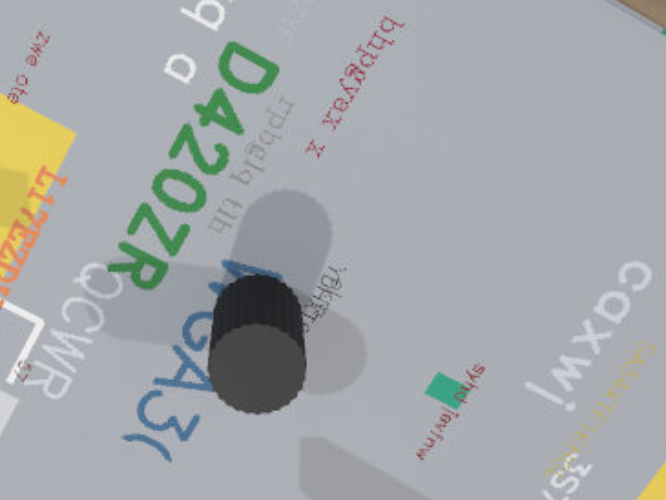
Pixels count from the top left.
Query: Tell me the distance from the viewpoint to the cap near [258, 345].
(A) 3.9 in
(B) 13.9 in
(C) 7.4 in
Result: (C)
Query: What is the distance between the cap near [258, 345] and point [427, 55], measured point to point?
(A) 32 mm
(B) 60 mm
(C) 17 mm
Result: (B)
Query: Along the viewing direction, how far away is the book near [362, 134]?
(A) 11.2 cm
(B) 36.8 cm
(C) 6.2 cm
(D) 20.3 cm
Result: (D)
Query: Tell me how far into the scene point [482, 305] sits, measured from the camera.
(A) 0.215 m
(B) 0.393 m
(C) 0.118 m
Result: (A)
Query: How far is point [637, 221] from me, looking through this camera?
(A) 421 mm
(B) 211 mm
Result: (B)
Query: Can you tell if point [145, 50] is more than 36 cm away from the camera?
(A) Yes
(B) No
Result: (B)
